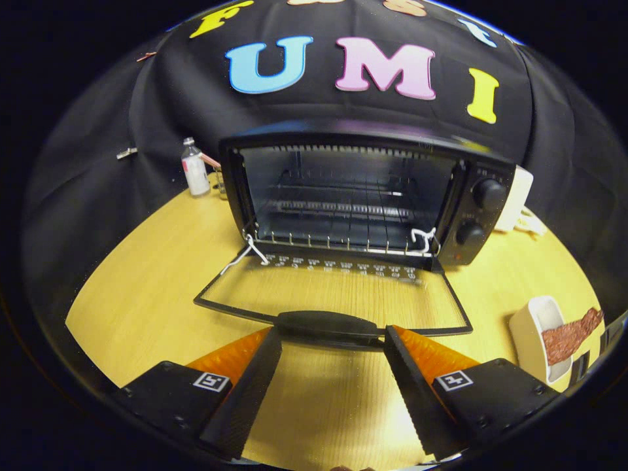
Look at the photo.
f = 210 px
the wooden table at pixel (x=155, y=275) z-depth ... 29.7 cm
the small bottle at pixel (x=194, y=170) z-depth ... 45.2 cm
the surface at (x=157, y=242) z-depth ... 38.5 cm
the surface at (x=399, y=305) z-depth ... 21.8 cm
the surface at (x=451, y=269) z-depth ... 26.1 cm
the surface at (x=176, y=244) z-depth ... 36.0 cm
